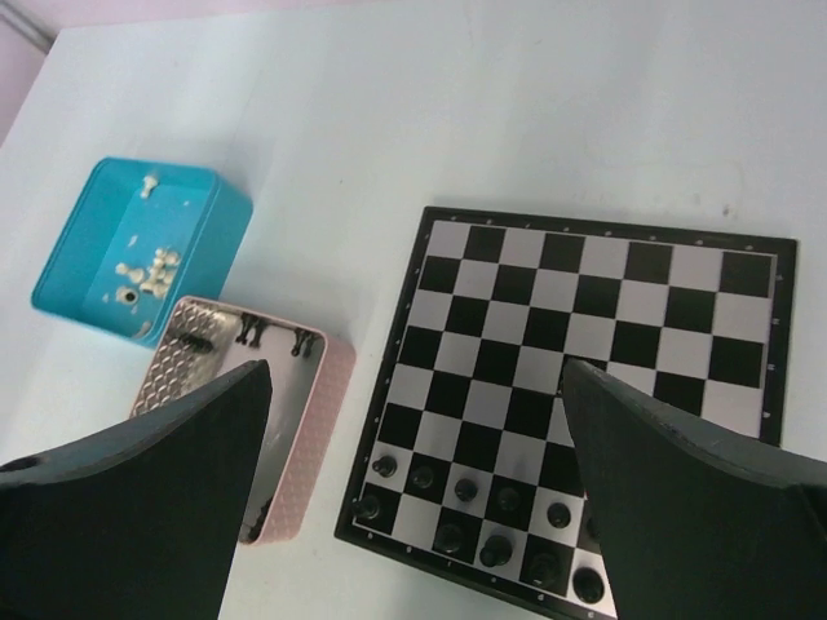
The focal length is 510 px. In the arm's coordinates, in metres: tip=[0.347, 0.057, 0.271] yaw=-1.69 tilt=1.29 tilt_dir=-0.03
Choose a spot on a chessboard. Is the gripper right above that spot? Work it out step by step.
Chessboard: at (467, 491)
Spot straight below the gripper: (522, 454)
Gap right in the image ≈ -0.039 m
Gap up in the image ≈ -0.024 m
Image right, in the arm's axes = (cos(yaw), sin(yaw)) = (cos(-1.69), sin(-1.69)) = (-0.119, -0.993)
Image up, in the arm's axes = (-sin(yaw), cos(yaw)) = (0.993, -0.119)
Move = gap right · image right + gap up · image up = -0.039 · (-0.119, -0.993) + (-0.024) · (0.993, -0.119) = (-0.019, 0.042) m
Goal = tip + move = (0.347, 0.057) + (-0.019, 0.042) = (0.328, 0.099) m
Length of the move = √((-0.019)² + 0.042²) = 0.046 m
Lined up (within 0.02 m)? 0.046 ≥ 0.02, so no
